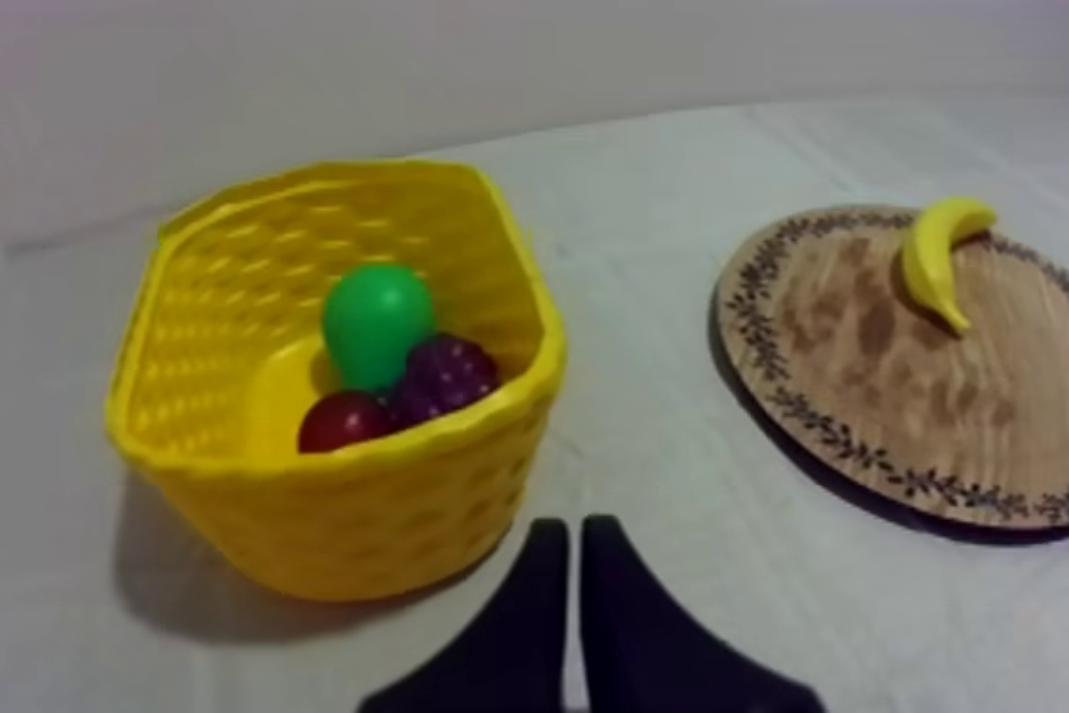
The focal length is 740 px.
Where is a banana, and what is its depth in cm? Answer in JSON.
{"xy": [952, 219], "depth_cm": 42.9}
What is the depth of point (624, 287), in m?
0.460
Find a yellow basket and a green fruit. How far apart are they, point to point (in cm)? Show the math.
Yellow basket: at (351, 524), depth ≈ 23.7 cm
Green fruit: at (378, 310), depth ≈ 35.9 cm
Gap across the image ≈ 8.3 cm
Depth gap = 35.9 - 23.7 = 12.2 cm
Total distance = √(gap across the image² + depth gap²) = √(8.3² + 12.2²) = 14.8 cm
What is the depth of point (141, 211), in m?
0.592
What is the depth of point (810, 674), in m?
0.256
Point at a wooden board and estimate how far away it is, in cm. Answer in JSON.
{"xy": [992, 423], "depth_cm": 31.7}
